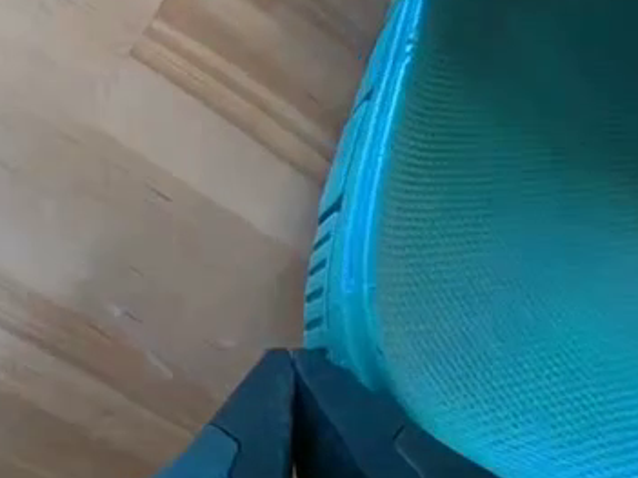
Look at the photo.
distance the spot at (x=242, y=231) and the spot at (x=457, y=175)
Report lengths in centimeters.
4.7 centimeters
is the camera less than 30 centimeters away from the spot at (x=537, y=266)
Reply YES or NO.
YES
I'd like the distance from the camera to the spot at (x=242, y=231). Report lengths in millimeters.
124 millimeters
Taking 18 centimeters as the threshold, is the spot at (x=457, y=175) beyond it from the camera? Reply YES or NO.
NO
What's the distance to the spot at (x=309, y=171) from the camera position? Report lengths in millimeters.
132 millimeters
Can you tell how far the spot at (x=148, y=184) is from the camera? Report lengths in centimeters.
11.8 centimeters
